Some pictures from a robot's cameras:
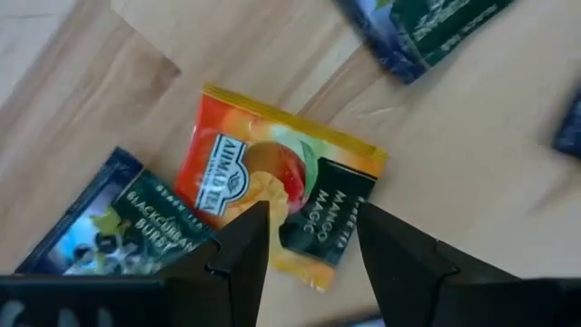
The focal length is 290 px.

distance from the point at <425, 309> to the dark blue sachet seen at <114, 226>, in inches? 4.5 inches.
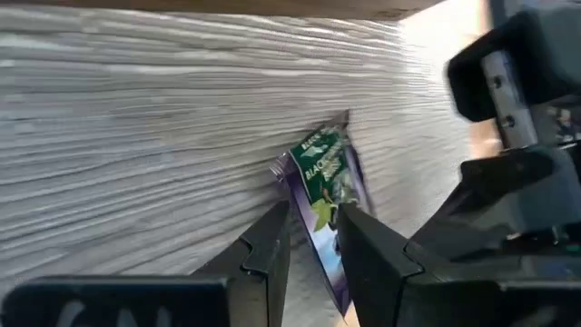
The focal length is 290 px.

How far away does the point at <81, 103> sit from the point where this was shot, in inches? 2.9 inches.
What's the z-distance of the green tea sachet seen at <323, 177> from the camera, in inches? 5.0 inches.
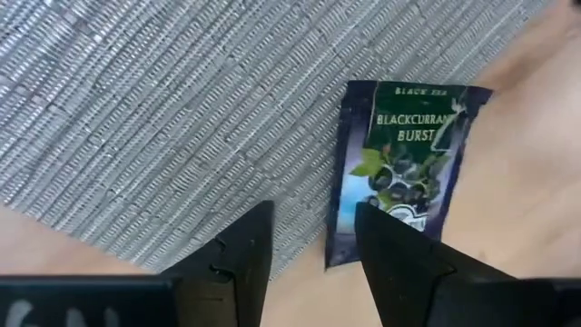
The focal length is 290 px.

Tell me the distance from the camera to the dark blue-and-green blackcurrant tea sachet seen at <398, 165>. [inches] 4.3 inches.
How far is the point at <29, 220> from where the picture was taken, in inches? 3.2 inches.
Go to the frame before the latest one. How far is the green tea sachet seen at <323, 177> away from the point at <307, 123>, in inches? 1.0 inches.
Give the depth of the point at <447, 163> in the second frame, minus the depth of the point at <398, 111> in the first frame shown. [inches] 5.1 inches.
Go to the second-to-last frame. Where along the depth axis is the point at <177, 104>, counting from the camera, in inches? 3.6 inches.
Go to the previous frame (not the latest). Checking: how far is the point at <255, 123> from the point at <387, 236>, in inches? 2.5 inches.
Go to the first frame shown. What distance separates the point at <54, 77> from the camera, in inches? 4.2 inches.
